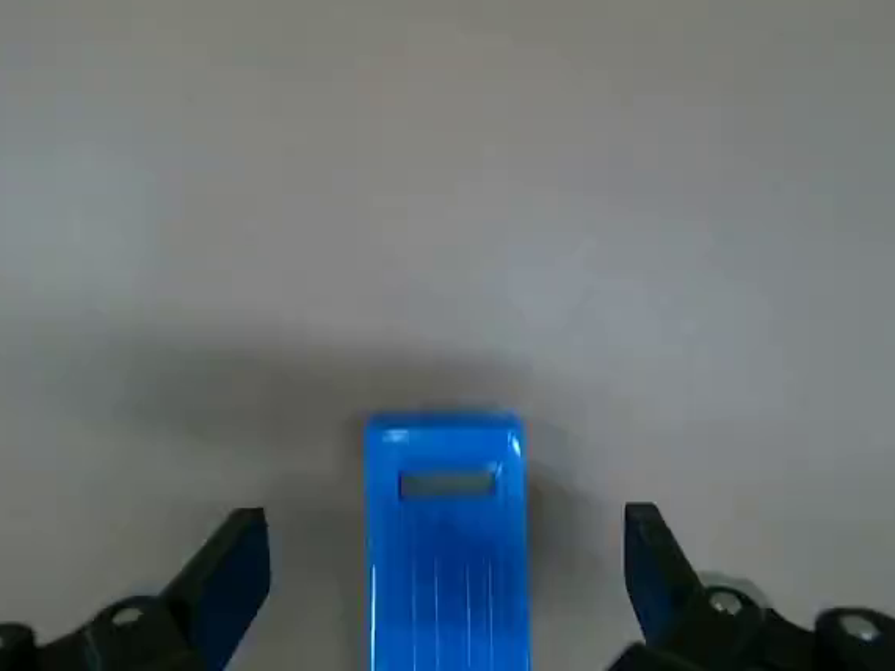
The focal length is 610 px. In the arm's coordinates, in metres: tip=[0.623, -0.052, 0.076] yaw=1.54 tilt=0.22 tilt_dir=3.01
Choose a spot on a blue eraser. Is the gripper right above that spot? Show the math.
Blue eraser: at (445, 538)
Where the gripper would land: (455, 483)
Gap right in the image ≈ -0.004 m
Gap up in the image ≈ -0.016 m
Image right, in the arm's axes = (cos(yaw), sin(yaw)) = (cos(1.54), sin(1.54)) = (0.031, 1.000)
Image up, in the arm's axes = (-sin(yaw), cos(yaw)) = (-1.000, 0.031)
Move = gap right × image right + gap up × image up = -0.004 × (0.031, 1.000) + (-0.016) × (-1.000, 0.031) = (0.016, -0.004) m
New position = tip + move = (0.623, -0.052) + (0.016, -0.004) = (0.639, -0.056) m
Distance to move = √(0.016² + (-0.004)²) = 0.016 m
Lined up (within 0.02 m)? 0.016 < 0.02, so yes
